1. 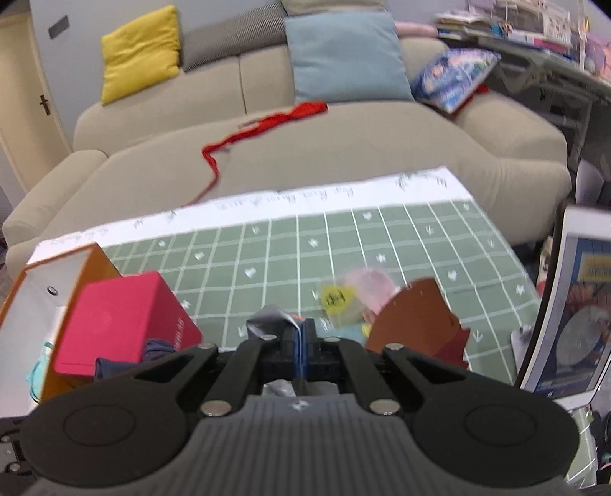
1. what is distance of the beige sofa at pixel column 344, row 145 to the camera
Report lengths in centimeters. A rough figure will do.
66 centimetres.
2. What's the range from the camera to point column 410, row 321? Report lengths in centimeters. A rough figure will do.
27 centimetres.
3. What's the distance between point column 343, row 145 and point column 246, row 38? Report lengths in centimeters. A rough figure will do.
75 centimetres.
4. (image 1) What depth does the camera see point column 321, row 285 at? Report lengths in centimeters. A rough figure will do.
37 centimetres.
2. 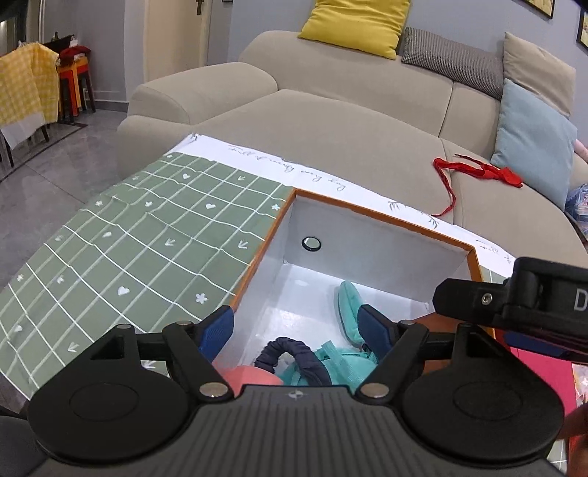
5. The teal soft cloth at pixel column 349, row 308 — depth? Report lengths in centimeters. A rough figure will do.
29 centimetres.
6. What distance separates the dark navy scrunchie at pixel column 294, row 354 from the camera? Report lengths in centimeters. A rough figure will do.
22 centimetres.
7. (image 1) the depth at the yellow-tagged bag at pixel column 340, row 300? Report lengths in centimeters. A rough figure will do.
31 centimetres.
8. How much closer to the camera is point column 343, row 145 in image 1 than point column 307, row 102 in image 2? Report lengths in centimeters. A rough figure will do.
23 centimetres.
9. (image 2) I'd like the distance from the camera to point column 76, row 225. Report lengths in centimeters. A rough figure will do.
34 centimetres.
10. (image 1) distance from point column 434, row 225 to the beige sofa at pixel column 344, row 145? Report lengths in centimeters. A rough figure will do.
33 centimetres.
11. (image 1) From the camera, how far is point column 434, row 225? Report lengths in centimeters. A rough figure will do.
43 centimetres.
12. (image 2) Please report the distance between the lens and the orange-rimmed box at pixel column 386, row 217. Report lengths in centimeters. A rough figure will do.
27 centimetres.
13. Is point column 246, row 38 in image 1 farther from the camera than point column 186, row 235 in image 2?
Yes.
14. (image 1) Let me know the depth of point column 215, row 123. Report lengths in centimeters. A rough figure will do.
99 centimetres.
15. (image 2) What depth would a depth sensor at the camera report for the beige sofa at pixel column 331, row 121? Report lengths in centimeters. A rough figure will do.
77 centimetres.
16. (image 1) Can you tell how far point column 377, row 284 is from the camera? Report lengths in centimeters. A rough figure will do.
32 centimetres.
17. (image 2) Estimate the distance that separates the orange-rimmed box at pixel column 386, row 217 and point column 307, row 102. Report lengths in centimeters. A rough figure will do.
79 centimetres.
